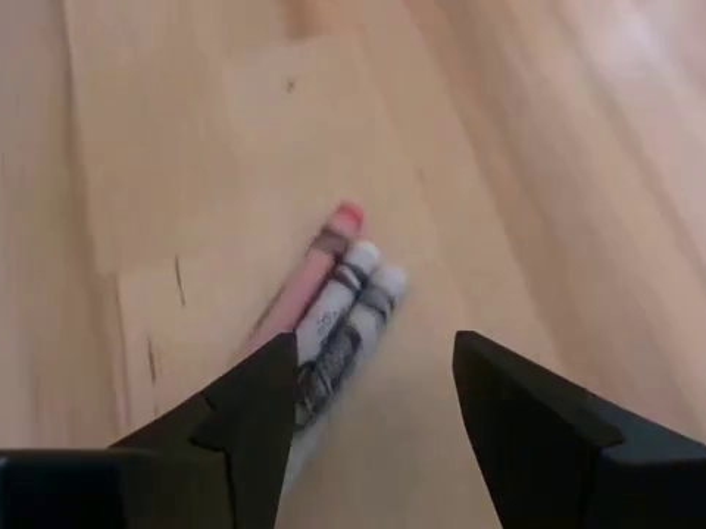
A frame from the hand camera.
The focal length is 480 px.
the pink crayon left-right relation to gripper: Left.
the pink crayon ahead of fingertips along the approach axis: 1.3 inches.
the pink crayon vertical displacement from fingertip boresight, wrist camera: Up by 0.7 inches.
